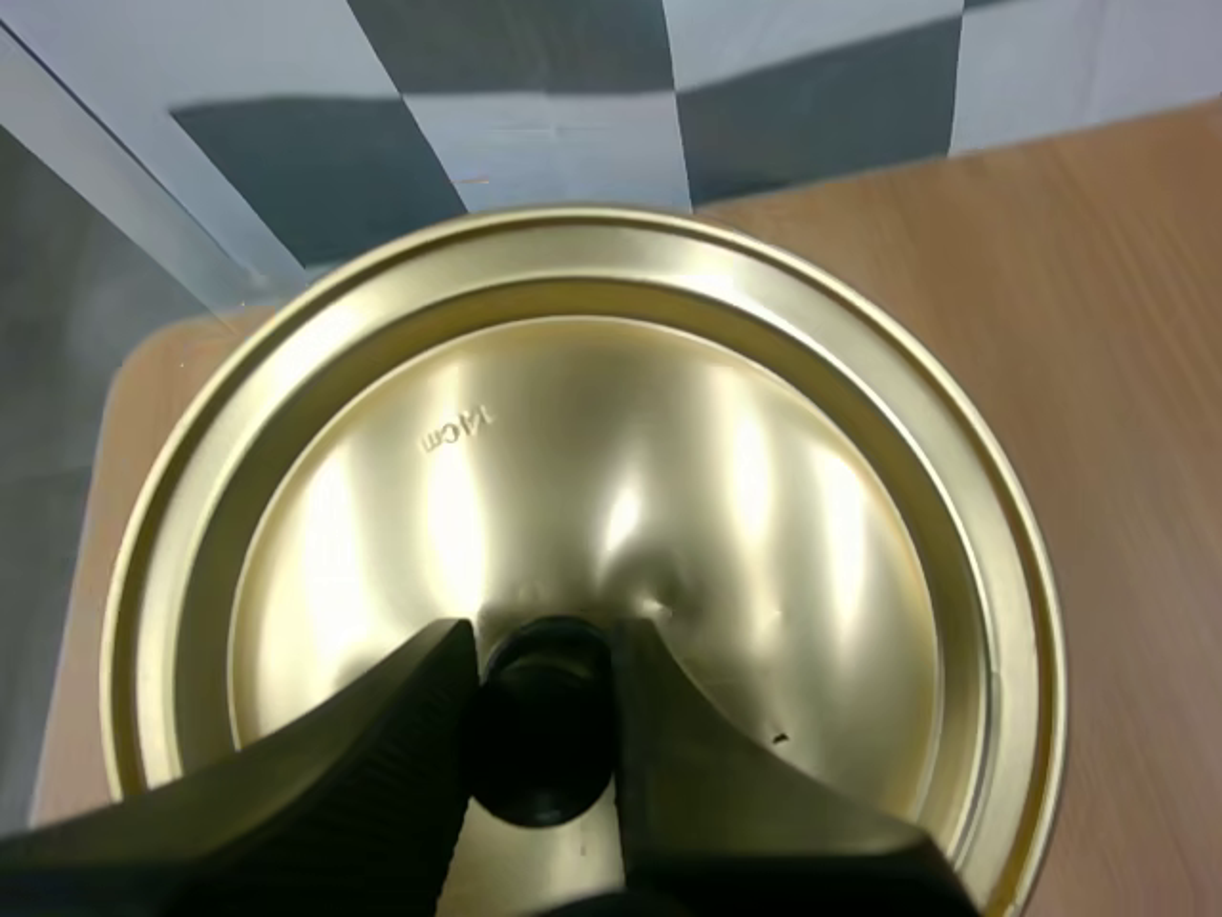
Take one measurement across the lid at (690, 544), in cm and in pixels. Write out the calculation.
True size ≈ 17.1 cm
Edges: (154, 472), (1053, 593)
Size in the image = √((1053 - 154)² + (593 - 472)²) = 907 px
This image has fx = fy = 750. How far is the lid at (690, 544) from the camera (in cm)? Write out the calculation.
Depth = focal length · true size / size in the image = 750 · 17.1 / 907 = 14.1 cm
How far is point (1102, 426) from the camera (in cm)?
37.1
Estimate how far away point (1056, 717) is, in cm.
13.0
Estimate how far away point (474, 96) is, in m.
0.416
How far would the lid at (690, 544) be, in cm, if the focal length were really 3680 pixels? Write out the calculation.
Depth = focal length · true size / size in the image = 3680 · 17.1 / 907 = 69.4 cm
